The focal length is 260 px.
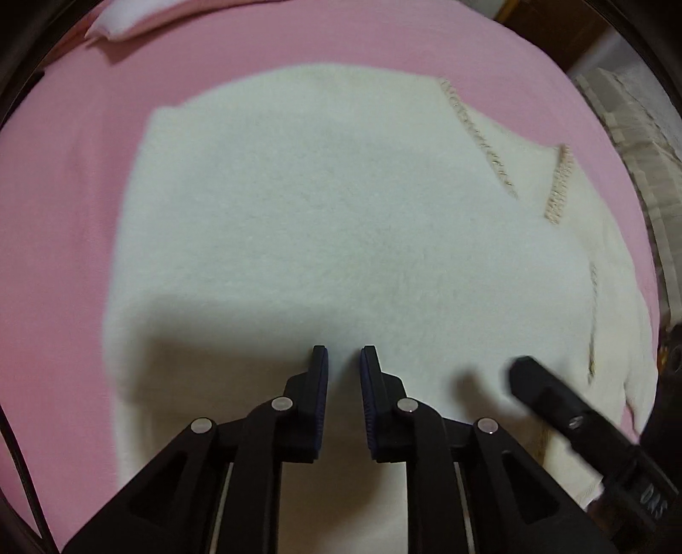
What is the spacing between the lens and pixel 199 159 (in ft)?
0.497

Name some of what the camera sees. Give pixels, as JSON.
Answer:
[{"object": "pink bed sheet", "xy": [64, 220]}]

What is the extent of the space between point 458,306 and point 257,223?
0.458 ft

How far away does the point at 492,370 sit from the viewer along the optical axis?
153 mm

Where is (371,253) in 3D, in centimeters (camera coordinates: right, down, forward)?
(2.0, -2.3, 16.2)

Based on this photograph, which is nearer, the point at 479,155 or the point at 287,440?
the point at 287,440

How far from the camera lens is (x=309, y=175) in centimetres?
15.9

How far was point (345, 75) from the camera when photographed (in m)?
0.201

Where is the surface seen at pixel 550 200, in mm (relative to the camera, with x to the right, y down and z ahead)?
(233, -99, 207)

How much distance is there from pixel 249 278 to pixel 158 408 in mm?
99

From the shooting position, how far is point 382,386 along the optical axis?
100 mm

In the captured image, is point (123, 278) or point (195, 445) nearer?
point (195, 445)

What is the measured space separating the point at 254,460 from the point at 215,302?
0.317 feet

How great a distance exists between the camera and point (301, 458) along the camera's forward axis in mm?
72

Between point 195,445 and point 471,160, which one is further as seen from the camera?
point 471,160

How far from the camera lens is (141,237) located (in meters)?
0.137

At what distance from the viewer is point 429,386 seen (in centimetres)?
14.8

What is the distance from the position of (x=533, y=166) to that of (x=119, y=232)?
1.329ft
